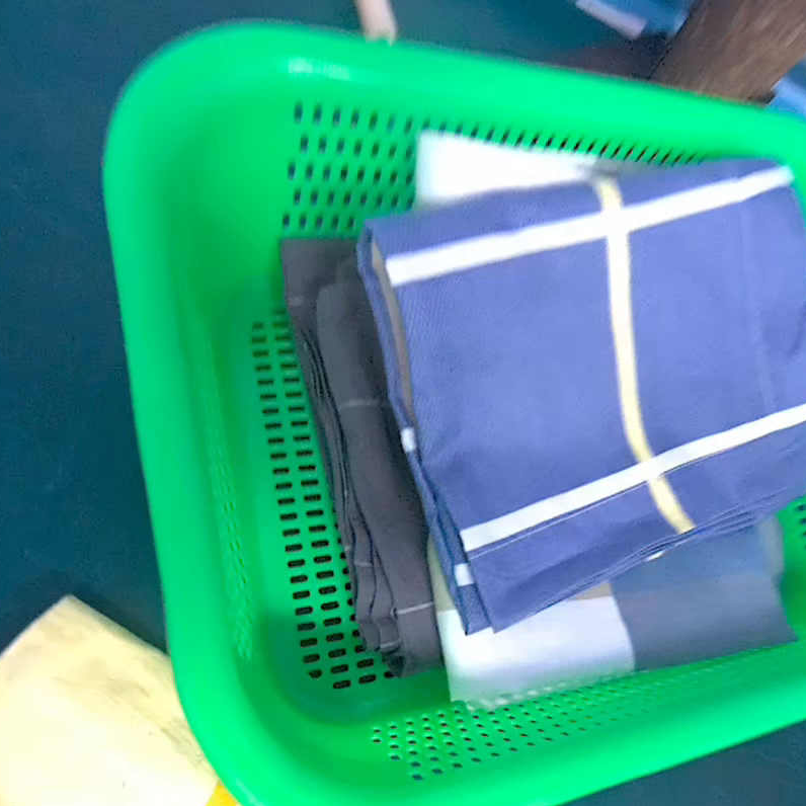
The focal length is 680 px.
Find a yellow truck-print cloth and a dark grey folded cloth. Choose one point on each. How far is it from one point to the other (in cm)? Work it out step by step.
Yellow truck-print cloth: at (68, 782), depth ~ 23.7 cm
Dark grey folded cloth: at (355, 467), depth ~ 27.3 cm
Difference across the image ~ 14.0 cm
Depth difference = 27.3 - 23.7 = 3.6 cm
Distance = sqrt(difference across the image**2 + depth difference**2) = sqrt(14.0**2 + 3.6**2) = 14.5 cm
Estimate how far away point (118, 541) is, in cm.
26.8
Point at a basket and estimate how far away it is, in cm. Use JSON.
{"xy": [167, 404], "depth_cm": 19.1}
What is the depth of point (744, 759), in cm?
36.4
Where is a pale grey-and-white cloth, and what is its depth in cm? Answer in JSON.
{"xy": [576, 640], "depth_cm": 28.2}
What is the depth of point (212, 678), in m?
0.183
